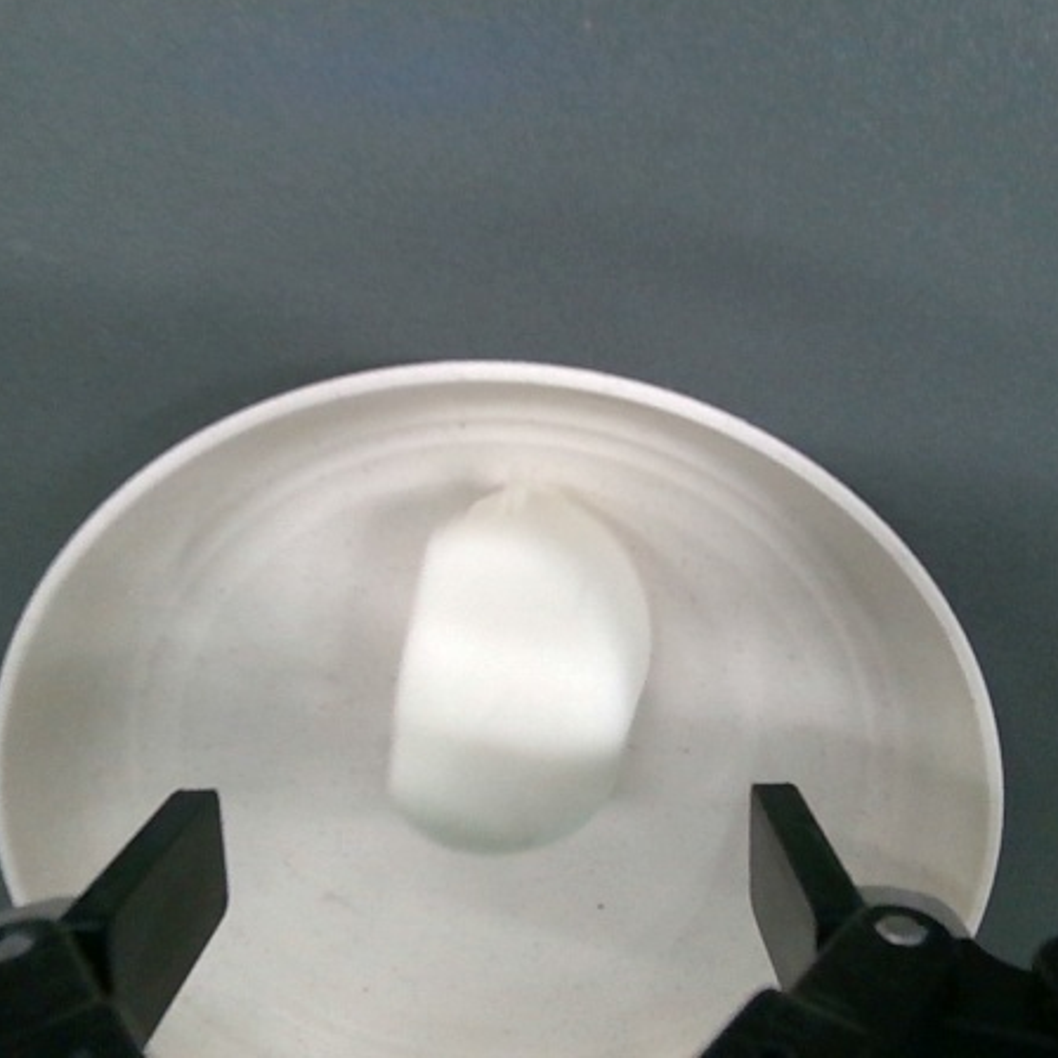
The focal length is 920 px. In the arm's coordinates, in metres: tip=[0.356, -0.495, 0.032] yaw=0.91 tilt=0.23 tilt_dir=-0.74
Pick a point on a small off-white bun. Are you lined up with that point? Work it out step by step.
Small off-white bun: at (518, 678)
Spot straight below the gripper: (500, 762)
Gap right in the image ~ 0.004 m
Gap up in the image ~ 0.019 m
Image right, in the arm's axes = (cos(yaw), sin(yaw)) = (cos(0.91), sin(0.91)) = (0.614, 0.790)
Image up, in the arm's axes = (-sin(yaw), cos(yaw)) = (-0.790, 0.614)
Move = gap right * image right + gap up * image up = 0.004 * (0.614, 0.790) + 0.019 * (-0.790, 0.614) = (-0.013, 0.015) m
Target = tip + move = (0.356, -0.495) + (-0.013, 0.015) = (0.343, -0.480) m
Distance to move = sqrt((-0.013)**2 + 0.015**2) = 0.01985 m
Lined up (within 0.02 m)? 0.01985 < 0.02, so yes
